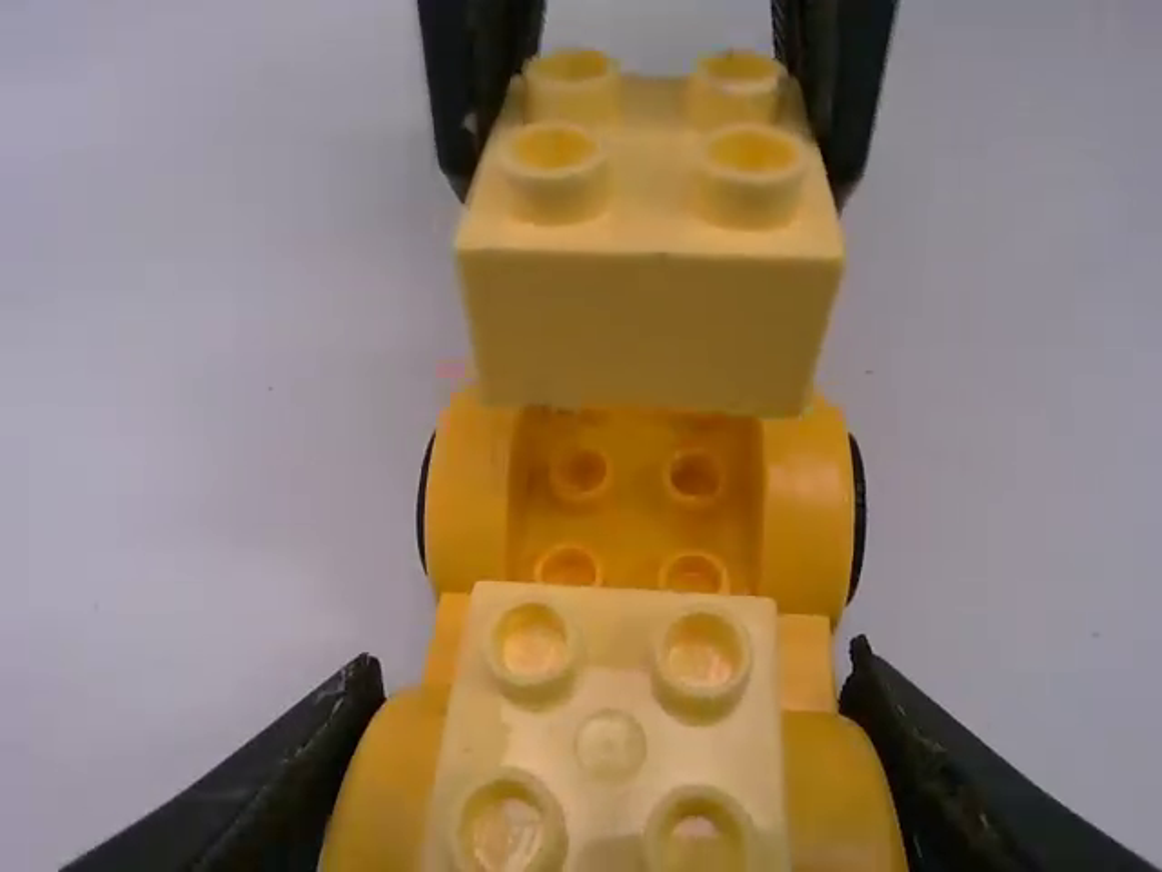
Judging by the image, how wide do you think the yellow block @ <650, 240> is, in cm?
3.3 cm
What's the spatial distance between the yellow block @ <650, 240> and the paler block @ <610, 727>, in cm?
4.4 cm
